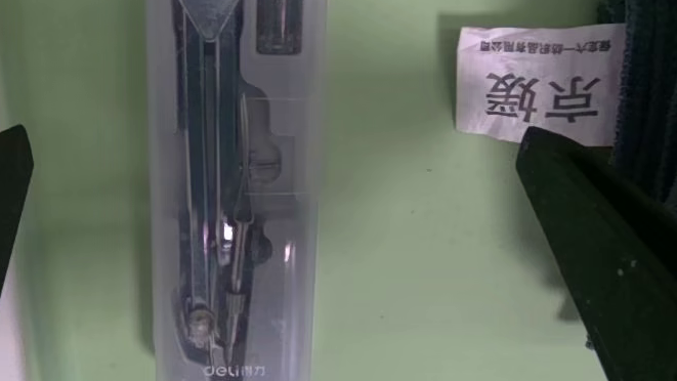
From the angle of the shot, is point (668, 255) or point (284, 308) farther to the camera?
point (284, 308)

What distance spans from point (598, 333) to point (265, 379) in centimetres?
8.1

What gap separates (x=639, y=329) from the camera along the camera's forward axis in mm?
96

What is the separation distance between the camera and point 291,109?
0.480ft

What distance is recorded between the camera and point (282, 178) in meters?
0.151

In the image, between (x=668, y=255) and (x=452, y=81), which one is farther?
(x=452, y=81)

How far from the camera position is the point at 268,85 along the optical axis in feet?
0.470

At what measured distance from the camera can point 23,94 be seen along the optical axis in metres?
0.140

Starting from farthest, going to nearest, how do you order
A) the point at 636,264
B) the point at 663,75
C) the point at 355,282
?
the point at 355,282
the point at 663,75
the point at 636,264

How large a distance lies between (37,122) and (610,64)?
0.123m

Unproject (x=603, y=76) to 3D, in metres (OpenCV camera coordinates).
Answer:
(0.053, -0.024, 0.145)

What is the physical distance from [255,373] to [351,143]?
2.34 inches

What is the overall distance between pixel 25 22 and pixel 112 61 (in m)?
0.021

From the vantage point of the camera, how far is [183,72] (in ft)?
0.458

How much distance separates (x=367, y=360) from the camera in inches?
6.76

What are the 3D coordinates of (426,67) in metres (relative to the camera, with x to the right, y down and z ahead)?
(0.019, -0.027, 0.151)

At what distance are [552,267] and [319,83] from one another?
0.240 feet

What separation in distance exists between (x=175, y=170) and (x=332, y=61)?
0.043 metres

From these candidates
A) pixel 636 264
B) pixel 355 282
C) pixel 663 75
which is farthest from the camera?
pixel 355 282

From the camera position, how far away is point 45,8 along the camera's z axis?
13.4cm

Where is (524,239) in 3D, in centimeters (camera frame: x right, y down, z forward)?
(4.3, 1.1, 16.7)

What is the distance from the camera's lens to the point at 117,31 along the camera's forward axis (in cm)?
13.8
